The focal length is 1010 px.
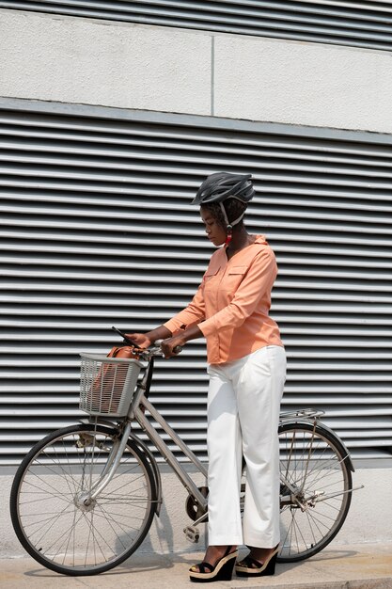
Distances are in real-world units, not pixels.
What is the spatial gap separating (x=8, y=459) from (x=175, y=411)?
112 cm

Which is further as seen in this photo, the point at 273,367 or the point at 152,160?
the point at 152,160

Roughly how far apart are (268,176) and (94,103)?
51.0 inches

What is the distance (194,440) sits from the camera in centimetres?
668

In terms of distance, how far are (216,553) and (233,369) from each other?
40.6 inches

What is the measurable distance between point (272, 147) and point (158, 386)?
5.95 ft

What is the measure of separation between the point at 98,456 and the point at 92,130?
6.82 ft

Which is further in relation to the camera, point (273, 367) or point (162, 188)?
point (162, 188)

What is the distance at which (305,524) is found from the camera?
658 centimetres

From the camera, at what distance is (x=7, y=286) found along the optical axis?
6.30 metres

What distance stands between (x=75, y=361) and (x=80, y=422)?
0.83 meters

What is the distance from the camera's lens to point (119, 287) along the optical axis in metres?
6.55

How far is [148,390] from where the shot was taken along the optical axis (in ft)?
19.0

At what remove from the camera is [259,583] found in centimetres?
555

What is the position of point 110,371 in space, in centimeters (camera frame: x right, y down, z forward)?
(-47, 42, 548)

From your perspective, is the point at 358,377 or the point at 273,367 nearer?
the point at 273,367

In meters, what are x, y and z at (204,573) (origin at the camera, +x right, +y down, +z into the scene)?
(0.05, 1.54, 5.57)

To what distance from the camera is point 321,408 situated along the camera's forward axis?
7020 mm

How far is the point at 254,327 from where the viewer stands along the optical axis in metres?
5.66

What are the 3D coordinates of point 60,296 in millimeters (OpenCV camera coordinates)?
(-864, 15, 6434)

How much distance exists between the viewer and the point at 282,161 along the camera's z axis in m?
6.96
